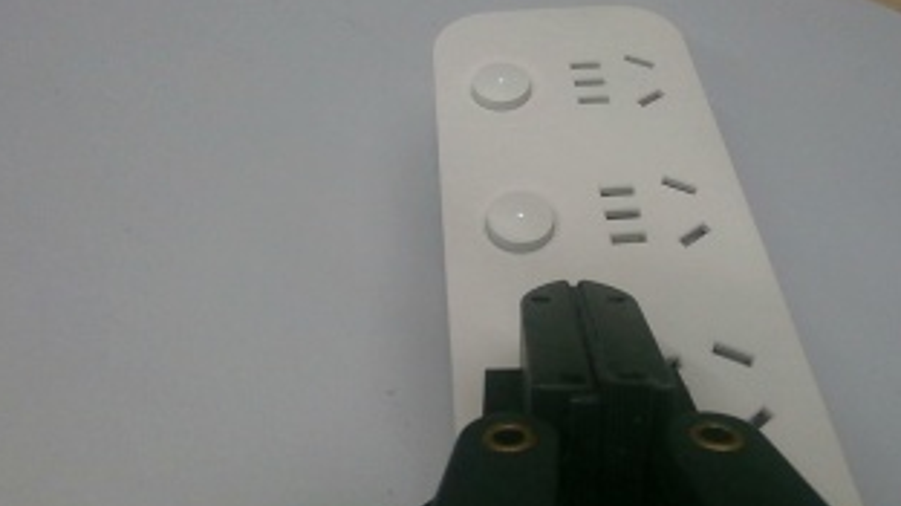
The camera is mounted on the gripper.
[request] Where should a robot be, left or right of the white power strip, to push it away from the side edge of the picture it's nearest?
[reply] right
[request] For a person standing where the camera is and facing the same way, which hand, left or right, is nearer to the white power strip?
[reply] right
